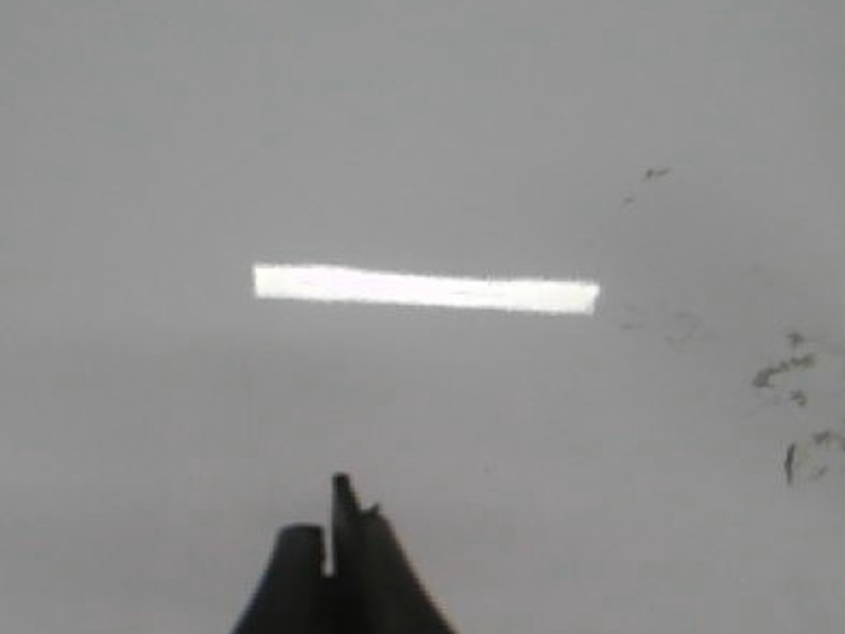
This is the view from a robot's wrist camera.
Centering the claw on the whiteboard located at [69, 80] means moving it 99 mm left and 13 mm up.
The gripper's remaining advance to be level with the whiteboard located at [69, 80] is 304 mm.
